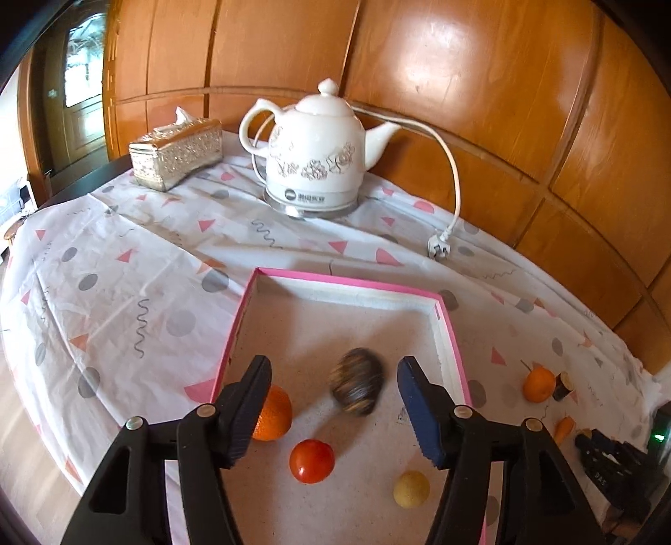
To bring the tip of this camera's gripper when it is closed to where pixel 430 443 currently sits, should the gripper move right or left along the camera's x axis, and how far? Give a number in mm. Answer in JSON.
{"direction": "right", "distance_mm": 31}

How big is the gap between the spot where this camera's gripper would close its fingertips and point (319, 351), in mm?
84

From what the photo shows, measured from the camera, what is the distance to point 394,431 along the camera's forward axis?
0.570ft

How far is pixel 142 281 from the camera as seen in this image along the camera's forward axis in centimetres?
22.8

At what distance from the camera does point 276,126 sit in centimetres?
29.8

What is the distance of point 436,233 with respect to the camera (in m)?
0.391

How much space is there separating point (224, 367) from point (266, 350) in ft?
0.146

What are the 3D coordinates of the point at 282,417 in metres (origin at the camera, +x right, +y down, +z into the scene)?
(-0.031, 0.077, 0.142)

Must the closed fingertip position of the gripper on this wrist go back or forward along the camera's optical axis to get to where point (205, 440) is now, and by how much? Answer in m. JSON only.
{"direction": "back", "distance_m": 0.074}

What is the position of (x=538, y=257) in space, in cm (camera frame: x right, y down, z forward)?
(38.1, -6.4, 36.5)

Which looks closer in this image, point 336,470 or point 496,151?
point 336,470

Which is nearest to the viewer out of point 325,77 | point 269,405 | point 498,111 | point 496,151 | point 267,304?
point 269,405

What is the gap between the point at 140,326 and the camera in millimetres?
194

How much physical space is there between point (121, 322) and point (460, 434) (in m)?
0.279

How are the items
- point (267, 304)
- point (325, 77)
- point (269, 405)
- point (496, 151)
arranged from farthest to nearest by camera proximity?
point (325, 77) → point (496, 151) → point (267, 304) → point (269, 405)

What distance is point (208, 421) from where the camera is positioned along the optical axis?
0.210ft

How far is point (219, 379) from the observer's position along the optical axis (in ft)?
0.507

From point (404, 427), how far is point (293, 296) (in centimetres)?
15.5

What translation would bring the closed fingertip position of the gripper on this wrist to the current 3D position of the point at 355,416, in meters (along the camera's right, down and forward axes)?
(0.017, 0.059, 0.048)

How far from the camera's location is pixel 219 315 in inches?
8.75

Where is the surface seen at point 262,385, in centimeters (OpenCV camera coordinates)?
(-2.8, 3.7, 9.4)

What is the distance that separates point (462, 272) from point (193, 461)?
0.368 meters

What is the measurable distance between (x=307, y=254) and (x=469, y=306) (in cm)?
20.6

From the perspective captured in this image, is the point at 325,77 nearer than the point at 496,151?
No

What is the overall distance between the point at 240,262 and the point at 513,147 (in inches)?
17.10

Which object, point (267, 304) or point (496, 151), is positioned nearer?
point (267, 304)

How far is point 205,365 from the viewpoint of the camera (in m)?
0.187
